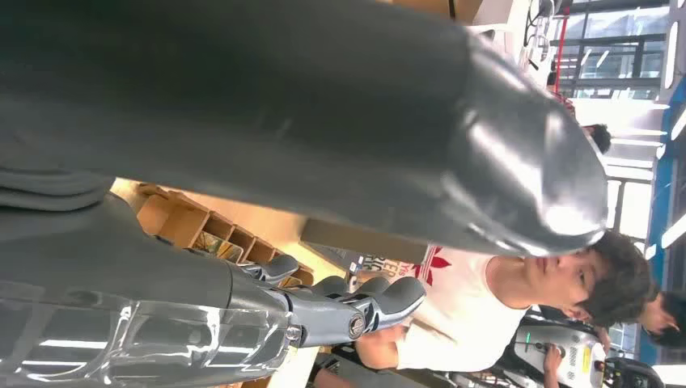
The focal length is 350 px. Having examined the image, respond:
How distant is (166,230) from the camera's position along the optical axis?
0.344 meters

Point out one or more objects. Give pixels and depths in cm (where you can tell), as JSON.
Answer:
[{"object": "rack", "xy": [190, 225]}, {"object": "person", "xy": [477, 304], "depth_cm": 89.0}]

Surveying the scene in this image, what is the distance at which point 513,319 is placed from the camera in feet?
2.890
